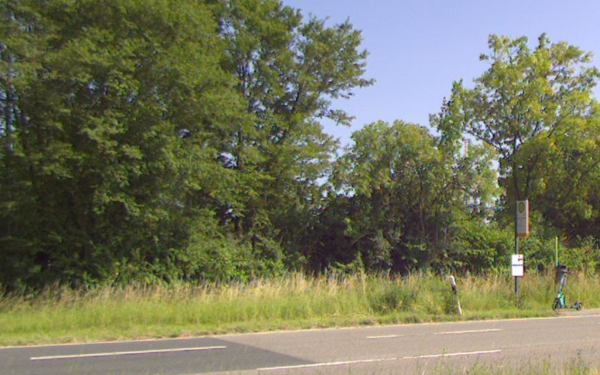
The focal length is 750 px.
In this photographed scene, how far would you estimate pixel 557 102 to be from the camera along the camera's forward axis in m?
36.5

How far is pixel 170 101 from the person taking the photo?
2712 centimetres

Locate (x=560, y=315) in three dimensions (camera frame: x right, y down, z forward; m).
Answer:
(6.56, 3.11, 18.11)

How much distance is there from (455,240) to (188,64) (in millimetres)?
13862

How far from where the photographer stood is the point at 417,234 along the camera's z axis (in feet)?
103

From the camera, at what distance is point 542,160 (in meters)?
38.6

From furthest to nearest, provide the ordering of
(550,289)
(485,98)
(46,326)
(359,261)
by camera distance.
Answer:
(485,98) > (359,261) > (550,289) > (46,326)

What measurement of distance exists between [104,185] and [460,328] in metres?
13.7

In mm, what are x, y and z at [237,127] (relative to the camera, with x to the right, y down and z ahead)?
(-2091, -2025, 27750)

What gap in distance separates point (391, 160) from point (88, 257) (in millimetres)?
13434

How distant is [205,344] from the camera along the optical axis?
13.8 m

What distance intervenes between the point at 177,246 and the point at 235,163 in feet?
22.3

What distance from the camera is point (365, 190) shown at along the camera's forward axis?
1165 inches

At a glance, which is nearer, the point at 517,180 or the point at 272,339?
the point at 272,339

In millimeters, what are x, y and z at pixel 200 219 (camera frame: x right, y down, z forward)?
(-3677, 1197, 29856)

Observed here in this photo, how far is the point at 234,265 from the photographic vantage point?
29174 millimetres

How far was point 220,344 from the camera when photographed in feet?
44.6

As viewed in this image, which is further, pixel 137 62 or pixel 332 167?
pixel 332 167

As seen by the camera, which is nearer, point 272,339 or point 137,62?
point 272,339

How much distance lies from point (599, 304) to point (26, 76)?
18853 mm

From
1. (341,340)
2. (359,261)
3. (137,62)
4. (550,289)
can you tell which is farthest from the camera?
(359,261)

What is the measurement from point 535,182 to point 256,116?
16.0 meters

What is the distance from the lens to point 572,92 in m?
34.8
